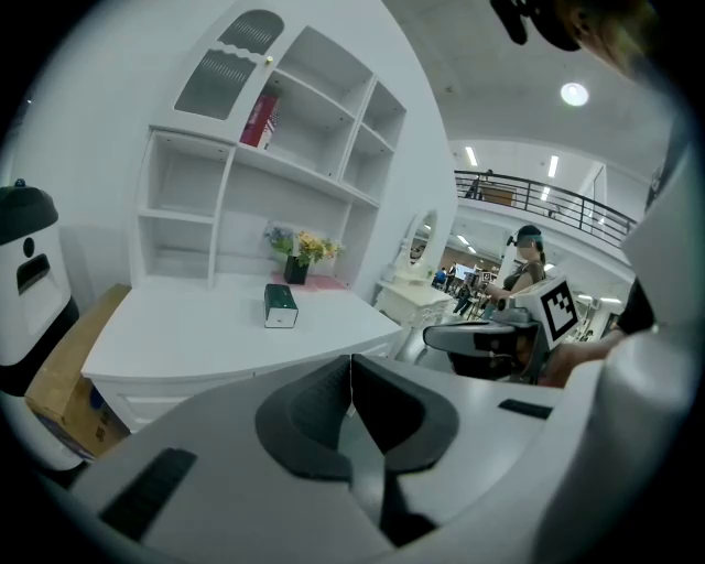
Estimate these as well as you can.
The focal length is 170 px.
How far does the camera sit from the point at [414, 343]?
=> The point at [414, 343] sits about 209 cm away.
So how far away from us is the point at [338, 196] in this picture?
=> Approximately 88 cm.
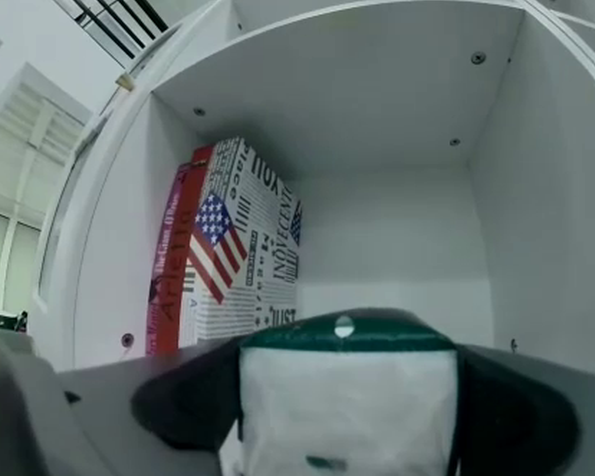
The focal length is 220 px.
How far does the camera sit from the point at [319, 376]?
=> The point at [319, 376] sits about 6 cm away.
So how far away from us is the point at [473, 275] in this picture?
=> Approximately 23 cm.
